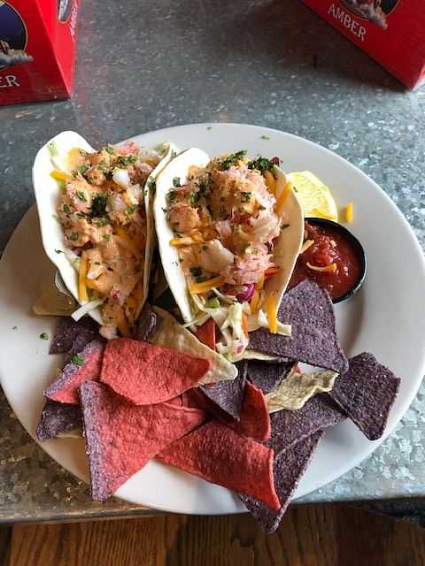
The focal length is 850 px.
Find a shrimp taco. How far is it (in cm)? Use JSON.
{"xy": [227, 242], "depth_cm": 51.8}
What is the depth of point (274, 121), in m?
0.712
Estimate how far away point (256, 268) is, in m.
0.513
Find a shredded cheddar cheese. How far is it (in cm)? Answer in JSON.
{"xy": [82, 279], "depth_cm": 51.7}
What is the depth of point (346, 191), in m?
0.594
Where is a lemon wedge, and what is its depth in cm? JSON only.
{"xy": [313, 195], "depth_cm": 58.5}
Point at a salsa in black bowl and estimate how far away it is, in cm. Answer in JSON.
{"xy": [330, 259], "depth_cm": 55.8}
